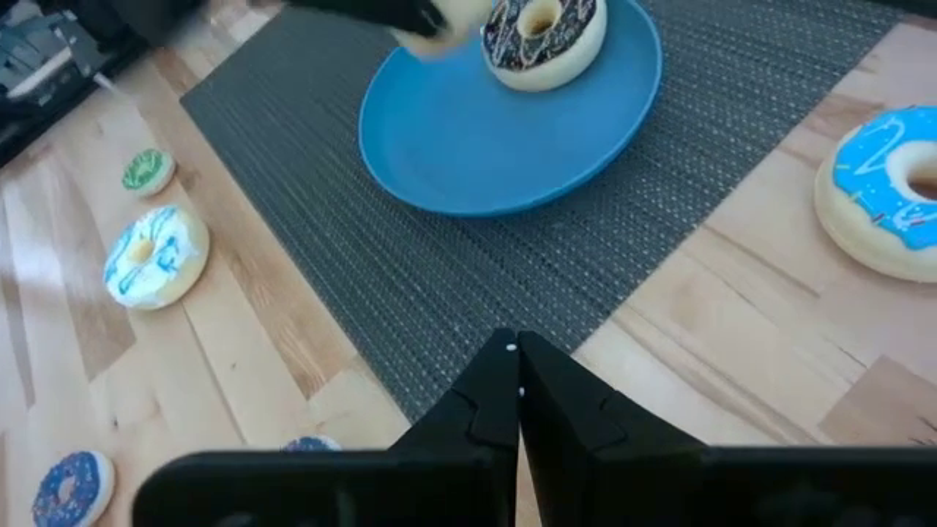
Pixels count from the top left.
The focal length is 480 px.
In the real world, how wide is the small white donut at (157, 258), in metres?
It measures about 0.081 m.
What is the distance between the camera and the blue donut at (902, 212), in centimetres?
20.3 cm or so.
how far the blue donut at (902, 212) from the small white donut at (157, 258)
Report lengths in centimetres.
Straight line: 44.1 cm.
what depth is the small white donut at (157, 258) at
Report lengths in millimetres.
Roughly 347 mm.
